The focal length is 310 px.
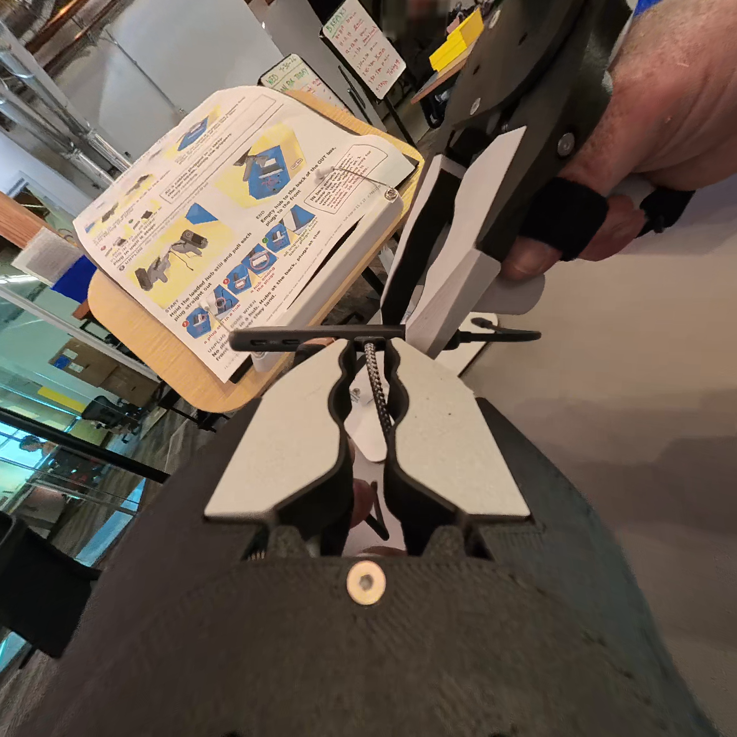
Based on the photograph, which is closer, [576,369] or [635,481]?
[635,481]

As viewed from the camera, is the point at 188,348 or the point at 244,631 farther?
the point at 188,348

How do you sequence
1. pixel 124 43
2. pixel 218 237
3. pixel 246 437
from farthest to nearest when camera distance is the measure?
pixel 124 43 > pixel 218 237 > pixel 246 437

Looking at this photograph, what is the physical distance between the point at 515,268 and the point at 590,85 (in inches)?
2.15

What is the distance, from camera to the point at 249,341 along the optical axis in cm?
15.9

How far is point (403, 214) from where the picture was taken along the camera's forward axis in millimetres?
310

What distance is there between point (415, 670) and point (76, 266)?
1.646 metres

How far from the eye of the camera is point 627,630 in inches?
1.85

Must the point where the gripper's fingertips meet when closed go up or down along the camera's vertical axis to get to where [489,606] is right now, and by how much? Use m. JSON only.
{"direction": "down", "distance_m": 0.046}

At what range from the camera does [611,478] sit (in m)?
0.205

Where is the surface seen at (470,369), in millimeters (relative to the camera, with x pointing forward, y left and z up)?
(340, -112, -1)

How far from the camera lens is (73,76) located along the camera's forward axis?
299.1 cm

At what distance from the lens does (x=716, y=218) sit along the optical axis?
26.1 centimetres

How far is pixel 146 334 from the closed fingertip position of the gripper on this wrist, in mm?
272

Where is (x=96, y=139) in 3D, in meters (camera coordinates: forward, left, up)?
(3.018, 2.654, 2.238)

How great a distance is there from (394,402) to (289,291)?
216mm

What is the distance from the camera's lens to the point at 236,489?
67mm

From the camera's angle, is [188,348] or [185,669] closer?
[185,669]

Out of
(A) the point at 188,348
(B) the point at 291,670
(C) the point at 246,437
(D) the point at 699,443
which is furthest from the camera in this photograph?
(A) the point at 188,348

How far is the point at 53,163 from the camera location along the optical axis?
3.026m

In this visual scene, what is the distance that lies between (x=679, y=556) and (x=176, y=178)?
532 millimetres

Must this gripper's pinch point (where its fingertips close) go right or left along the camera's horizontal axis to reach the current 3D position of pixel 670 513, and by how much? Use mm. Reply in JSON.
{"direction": "right", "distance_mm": 173}

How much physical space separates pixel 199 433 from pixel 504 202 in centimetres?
371.2

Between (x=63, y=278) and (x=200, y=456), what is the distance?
160.0cm

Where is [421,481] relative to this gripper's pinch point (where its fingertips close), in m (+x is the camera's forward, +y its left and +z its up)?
(-0.074, -0.011, -0.036)

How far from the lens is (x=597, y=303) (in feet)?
0.942

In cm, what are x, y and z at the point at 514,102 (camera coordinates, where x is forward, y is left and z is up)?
(11.4, -5.4, 9.8)
